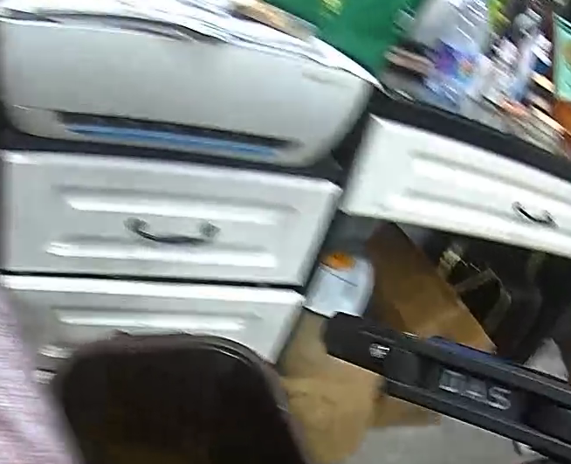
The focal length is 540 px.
Please tell me the depth of the surface at x=189, y=158 as seen from the camera.
[A] 0.35 meters
[B] 0.65 meters
[C] 0.19 meters
[B] 0.65 meters
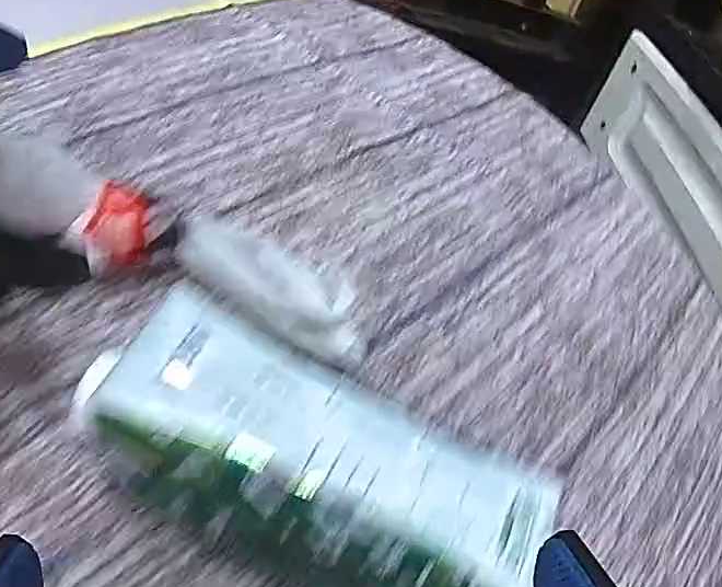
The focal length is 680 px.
Please tell me the depth of the surface at x=84, y=142 as seen from the camera.
[A] 0.29 meters
[B] 0.56 meters
[A] 0.29 meters
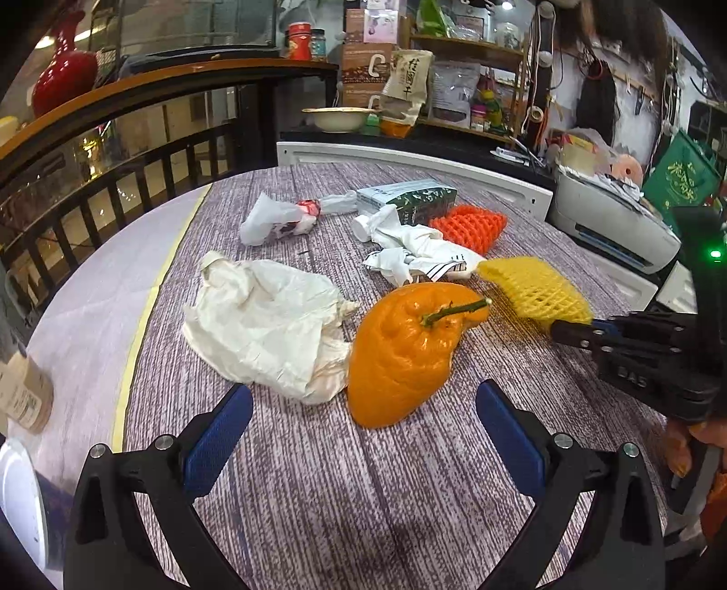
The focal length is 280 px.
Please tell me the depth of the surface at x=474, y=157 as seen from the camera.
[A] 1.06 meters
[B] 0.56 meters
[B] 0.56 meters
